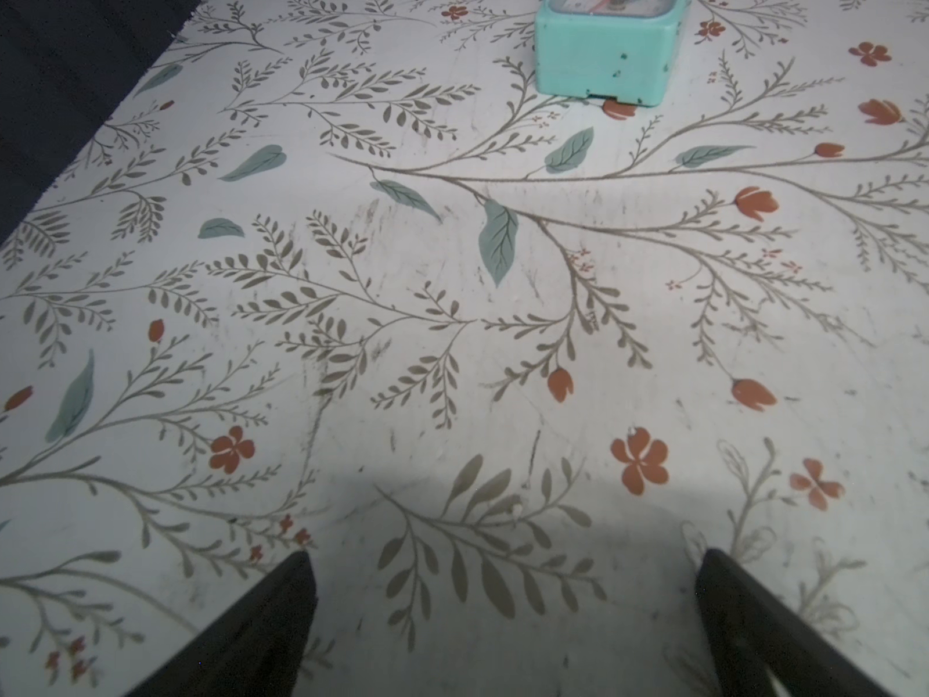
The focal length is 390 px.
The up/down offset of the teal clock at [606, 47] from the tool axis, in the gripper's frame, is 11.9 cm up.
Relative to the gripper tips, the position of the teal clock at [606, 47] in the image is higher.
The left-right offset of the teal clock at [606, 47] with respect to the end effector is 4.3 cm to the right.
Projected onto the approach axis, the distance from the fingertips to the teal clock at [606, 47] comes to 13.7 cm.
